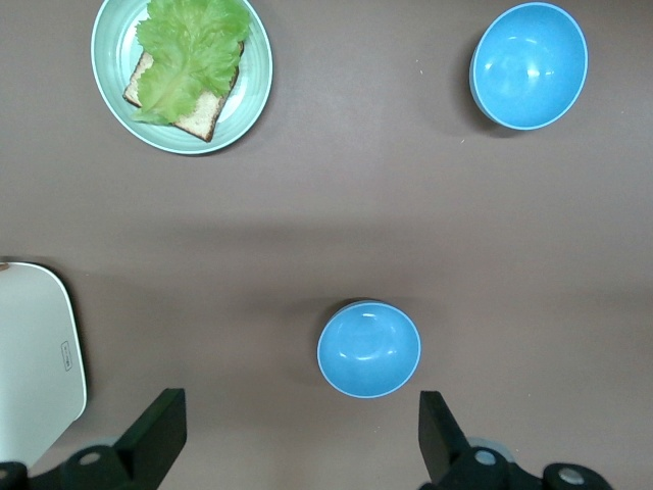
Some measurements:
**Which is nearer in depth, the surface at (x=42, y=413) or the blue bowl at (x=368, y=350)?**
The surface at (x=42, y=413) is closest.

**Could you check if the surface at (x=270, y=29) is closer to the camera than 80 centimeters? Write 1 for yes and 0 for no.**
1

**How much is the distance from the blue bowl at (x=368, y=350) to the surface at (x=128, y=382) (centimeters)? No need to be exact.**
My estimate is 34 centimeters.

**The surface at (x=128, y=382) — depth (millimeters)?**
557 millimeters.

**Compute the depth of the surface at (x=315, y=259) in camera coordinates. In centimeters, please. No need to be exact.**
Estimated at 53 centimeters.

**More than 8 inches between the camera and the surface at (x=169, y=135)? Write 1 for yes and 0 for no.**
1

